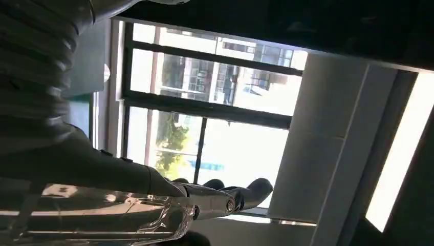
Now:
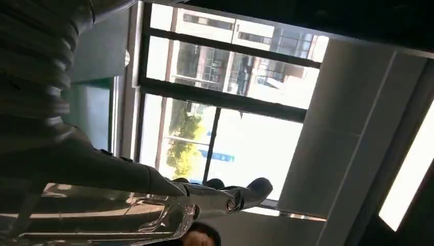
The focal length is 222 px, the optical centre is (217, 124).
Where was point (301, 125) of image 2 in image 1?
[287, 131]
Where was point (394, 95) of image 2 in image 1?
[373, 98]
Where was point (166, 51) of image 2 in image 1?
[150, 62]
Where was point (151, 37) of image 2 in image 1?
[134, 49]
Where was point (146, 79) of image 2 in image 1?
[130, 91]
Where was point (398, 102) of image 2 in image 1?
[377, 105]
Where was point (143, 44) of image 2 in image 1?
[126, 57]
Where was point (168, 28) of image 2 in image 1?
[152, 41]
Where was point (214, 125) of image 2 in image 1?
[201, 135]
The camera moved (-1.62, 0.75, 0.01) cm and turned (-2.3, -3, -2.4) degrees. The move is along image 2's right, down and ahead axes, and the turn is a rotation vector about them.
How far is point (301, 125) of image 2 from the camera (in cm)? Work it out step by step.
In image 1: (287, 131)
Lens distortion: small
With the camera's turn undone = (287, 131) rotated by (2.3, 3, 2.4) degrees = (300, 125)
Parallax in x = 300 − 301 = -1 px, too small to triangulate
Depth ≈ 278.0 cm
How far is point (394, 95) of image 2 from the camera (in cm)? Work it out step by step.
In image 1: (373, 98)
Lens distortion: small
With the camera's turn undone = (373, 98) rotated by (2.3, 3, 2.4) degrees = (393, 95)
Parallax in x = 393 − 394 = -1 px, too small to triangulate
Depth ≈ 244.3 cm
